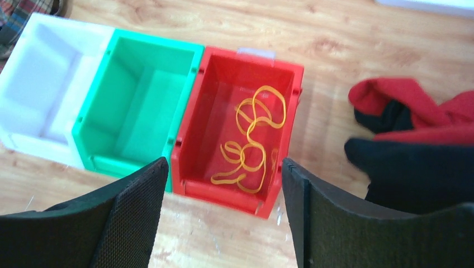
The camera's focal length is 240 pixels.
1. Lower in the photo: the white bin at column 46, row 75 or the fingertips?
the fingertips
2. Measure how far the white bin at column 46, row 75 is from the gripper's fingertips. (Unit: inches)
13.7
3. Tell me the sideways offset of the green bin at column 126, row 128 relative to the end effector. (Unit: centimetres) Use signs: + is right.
-15.3
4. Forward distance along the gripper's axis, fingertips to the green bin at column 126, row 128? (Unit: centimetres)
14.8
